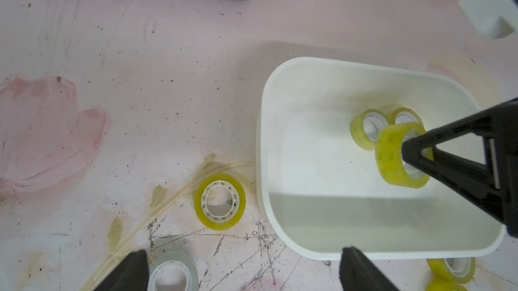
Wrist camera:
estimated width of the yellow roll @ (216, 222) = 4.7 cm
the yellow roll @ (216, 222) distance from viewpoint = 23.6 cm
